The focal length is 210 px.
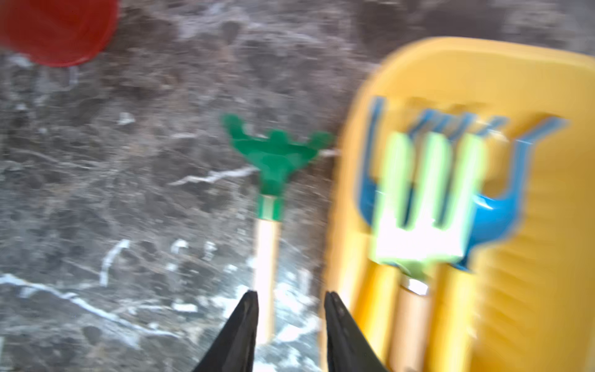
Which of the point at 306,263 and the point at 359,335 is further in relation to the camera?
the point at 306,263

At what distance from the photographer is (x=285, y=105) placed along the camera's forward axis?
164 millimetres

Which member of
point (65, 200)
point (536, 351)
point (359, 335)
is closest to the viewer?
point (359, 335)

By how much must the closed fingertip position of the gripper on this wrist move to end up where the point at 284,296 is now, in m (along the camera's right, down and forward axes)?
(-0.007, 0.038, 0.081)

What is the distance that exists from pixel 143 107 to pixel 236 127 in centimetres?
7.1

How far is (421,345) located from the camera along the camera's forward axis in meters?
0.150

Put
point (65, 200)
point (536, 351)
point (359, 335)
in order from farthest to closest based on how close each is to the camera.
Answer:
point (65, 200)
point (536, 351)
point (359, 335)

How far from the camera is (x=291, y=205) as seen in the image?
17.0 centimetres

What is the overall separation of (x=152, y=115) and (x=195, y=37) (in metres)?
0.063

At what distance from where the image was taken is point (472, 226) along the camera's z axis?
0.504 ft

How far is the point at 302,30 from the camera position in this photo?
160 mm

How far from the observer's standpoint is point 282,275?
0.174 meters

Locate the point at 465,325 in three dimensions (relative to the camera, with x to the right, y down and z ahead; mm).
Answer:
(125, 95, 150)

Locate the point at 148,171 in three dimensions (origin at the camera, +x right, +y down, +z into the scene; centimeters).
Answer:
(-11.2, -1.0, 16.2)

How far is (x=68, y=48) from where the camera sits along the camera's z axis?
14.9cm

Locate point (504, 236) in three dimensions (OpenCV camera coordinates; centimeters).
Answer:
(15.3, 3.5, 15.0)

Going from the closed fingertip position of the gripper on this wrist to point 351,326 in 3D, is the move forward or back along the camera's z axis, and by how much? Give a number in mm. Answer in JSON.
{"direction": "back", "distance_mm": 23}

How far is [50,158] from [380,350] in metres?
0.278

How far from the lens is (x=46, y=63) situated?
5.83 inches

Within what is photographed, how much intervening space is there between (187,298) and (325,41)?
223 mm

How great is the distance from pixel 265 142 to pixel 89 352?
8.61 inches

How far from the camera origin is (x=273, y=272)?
6.74 inches

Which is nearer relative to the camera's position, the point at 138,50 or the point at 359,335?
the point at 359,335

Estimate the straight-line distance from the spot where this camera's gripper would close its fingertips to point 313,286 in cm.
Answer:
8.9

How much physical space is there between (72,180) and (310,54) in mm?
204

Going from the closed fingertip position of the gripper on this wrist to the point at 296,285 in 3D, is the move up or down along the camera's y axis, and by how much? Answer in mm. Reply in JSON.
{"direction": "down", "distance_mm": 28}
